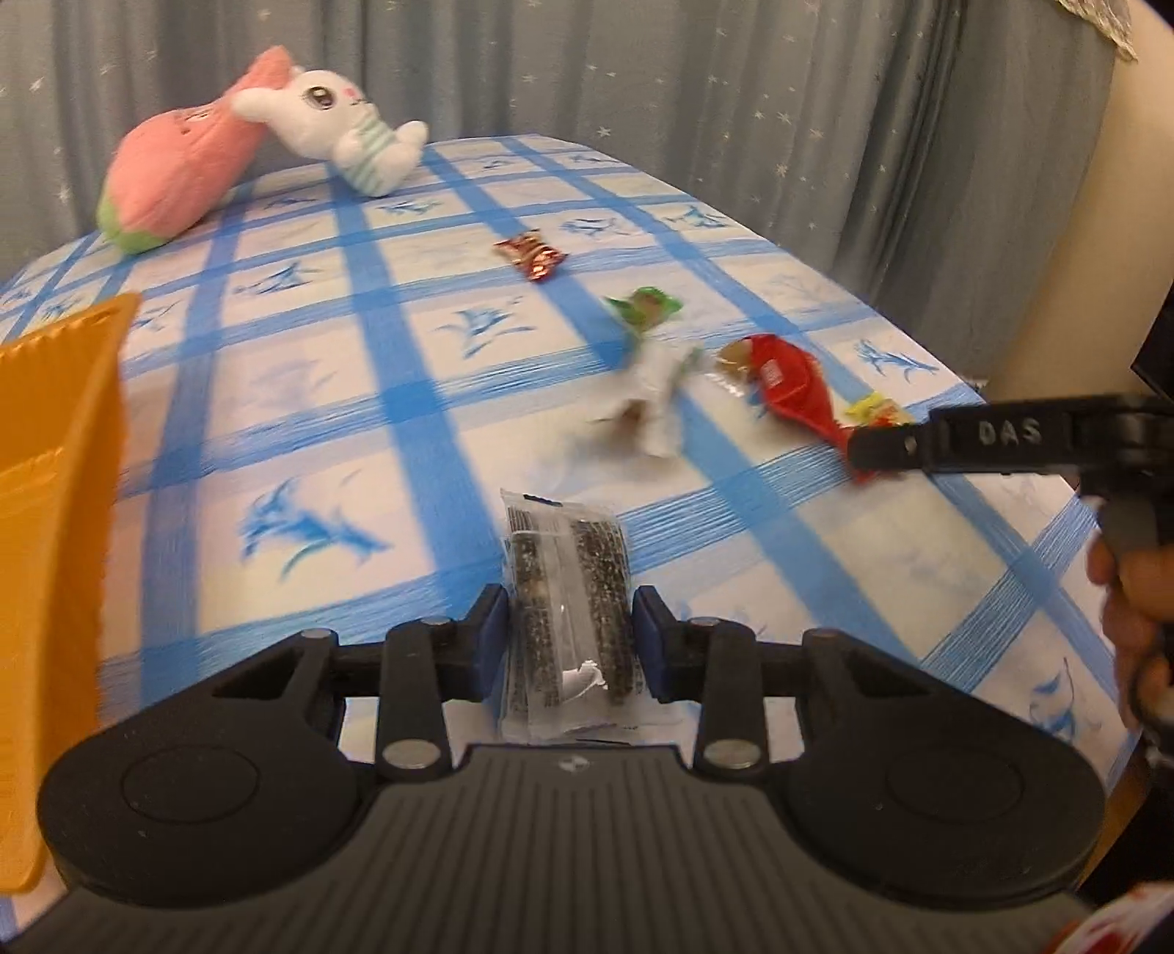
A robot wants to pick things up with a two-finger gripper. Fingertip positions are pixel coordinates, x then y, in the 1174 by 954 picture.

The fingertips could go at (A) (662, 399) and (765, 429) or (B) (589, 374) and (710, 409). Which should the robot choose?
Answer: B

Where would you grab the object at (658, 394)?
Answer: [[602, 393], [699, 419]]

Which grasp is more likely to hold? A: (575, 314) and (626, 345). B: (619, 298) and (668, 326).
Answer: B

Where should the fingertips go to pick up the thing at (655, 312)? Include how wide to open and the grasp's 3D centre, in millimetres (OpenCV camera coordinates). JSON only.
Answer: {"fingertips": [[622, 295], [668, 328]], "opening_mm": 44, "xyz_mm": [43, -92, 318]}

